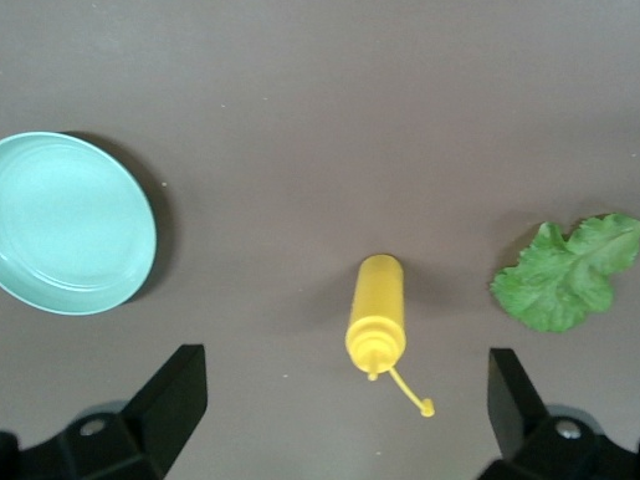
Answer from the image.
Should the TCP slide left or right to align with the leaf at (558, 281)? Right.
Measured only along the gripper's pointing direction, how far away from the fingertips is the leaf at (558, 281)? Round it. Approx. 33 centimetres.
How far would the fingers have to move in a straight line to touch the yellow bottle at (375, 331)? Round it. Approx. 22 centimetres.
